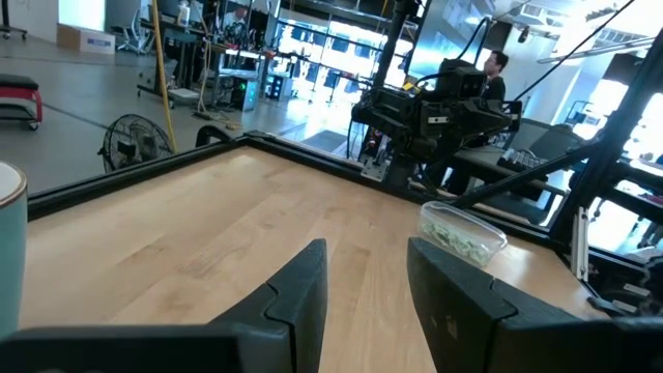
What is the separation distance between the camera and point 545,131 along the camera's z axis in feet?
7.191

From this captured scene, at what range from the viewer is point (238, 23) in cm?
397.0

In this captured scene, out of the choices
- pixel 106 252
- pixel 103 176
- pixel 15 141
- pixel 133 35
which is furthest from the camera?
pixel 133 35

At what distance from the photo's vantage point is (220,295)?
1.088 ft

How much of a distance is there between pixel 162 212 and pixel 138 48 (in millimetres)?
5745

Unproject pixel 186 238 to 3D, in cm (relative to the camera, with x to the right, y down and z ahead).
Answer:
(-17.7, 5.8, 40.2)

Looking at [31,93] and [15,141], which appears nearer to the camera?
[15,141]

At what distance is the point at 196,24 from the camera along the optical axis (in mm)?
3795

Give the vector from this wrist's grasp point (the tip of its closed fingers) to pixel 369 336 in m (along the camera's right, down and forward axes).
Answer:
(0.025, 0.127, 0.226)

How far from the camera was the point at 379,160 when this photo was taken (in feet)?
2.819

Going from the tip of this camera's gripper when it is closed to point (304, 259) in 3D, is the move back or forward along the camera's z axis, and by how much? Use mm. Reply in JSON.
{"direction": "back", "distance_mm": 22}

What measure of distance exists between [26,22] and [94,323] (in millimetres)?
5988

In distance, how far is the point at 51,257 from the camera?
31.7 centimetres

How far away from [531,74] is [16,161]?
192.67 inches

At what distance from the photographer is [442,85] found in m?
0.619

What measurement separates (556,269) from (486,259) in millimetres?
182

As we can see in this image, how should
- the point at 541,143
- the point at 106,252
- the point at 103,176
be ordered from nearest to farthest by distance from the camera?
the point at 106,252 → the point at 103,176 → the point at 541,143

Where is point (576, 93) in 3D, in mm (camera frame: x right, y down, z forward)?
(2569, -1028, 3520)

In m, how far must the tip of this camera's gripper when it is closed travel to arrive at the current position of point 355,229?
0.442

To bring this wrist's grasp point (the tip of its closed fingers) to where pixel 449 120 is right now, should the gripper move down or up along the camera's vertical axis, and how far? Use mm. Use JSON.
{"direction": "up", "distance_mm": 140}

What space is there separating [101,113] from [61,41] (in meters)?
2.630

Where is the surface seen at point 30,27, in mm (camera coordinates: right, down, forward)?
(-3944, -2121, 4325)

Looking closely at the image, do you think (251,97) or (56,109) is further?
(251,97)

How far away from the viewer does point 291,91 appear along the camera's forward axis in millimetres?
4538

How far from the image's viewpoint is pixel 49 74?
3.606m

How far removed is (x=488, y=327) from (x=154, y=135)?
1797 millimetres

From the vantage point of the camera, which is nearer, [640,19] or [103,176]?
[103,176]
